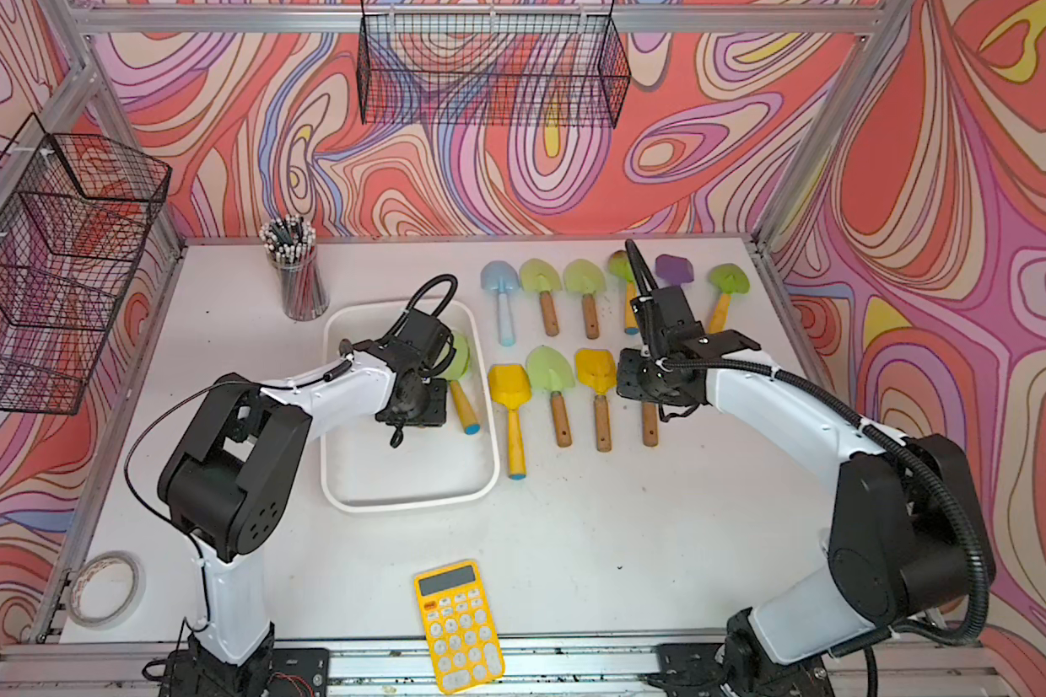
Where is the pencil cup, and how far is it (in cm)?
(289, 242), 97.5 cm
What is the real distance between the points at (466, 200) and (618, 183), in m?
0.289
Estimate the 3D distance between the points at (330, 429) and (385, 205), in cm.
67.7
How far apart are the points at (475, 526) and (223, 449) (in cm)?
44.2
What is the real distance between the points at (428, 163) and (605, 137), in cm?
32.0
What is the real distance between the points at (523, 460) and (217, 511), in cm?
52.7
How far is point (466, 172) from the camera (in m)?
1.152
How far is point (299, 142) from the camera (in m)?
1.095
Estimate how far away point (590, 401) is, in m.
0.991
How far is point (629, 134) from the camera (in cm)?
110.0
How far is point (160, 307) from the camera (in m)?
1.186
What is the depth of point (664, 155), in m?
1.127
